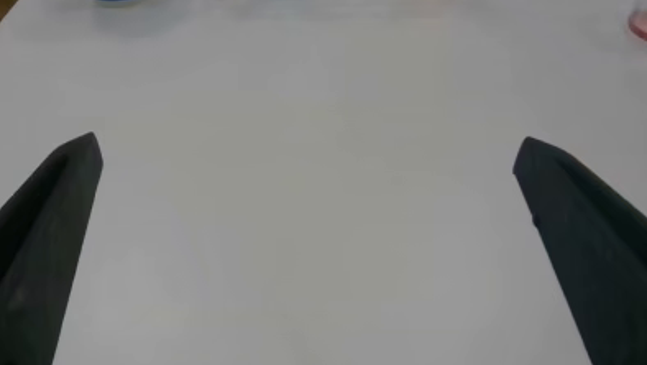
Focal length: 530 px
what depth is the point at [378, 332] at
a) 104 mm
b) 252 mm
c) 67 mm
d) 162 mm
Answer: b
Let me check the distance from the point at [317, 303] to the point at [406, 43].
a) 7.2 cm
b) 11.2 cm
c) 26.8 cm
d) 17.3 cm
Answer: c
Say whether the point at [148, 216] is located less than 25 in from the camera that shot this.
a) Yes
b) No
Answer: a
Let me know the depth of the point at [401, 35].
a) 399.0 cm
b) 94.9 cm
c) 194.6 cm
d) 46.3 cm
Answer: d
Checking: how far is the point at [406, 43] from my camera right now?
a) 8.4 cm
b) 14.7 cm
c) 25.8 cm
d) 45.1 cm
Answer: d
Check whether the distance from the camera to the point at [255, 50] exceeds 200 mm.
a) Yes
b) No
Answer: a
